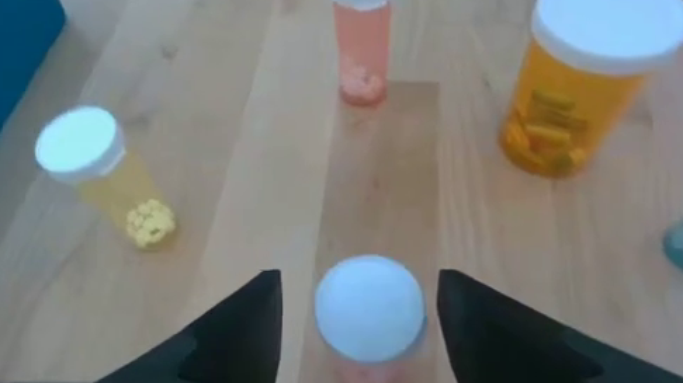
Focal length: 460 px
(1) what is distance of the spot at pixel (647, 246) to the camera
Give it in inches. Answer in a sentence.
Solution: From the lens, the spot at pixel (647, 246) is about 6.9 in away.
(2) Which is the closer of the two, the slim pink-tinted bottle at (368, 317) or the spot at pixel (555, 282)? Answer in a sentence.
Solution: Of the slim pink-tinted bottle at (368, 317) and the spot at pixel (555, 282), the lower depth value goes to the slim pink-tinted bottle at (368, 317).
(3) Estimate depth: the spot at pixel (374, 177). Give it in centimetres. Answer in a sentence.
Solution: Along the camera's viewing axis, the spot at pixel (374, 177) is 20.0 cm out.
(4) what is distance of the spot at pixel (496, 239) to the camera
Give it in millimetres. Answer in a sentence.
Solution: The spot at pixel (496, 239) sits 181 mm from the camera.
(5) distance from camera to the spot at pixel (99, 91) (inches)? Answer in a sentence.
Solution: From the viewpoint of this photo, the spot at pixel (99, 91) is 9.5 in away.
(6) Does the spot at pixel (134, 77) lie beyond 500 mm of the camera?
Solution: no
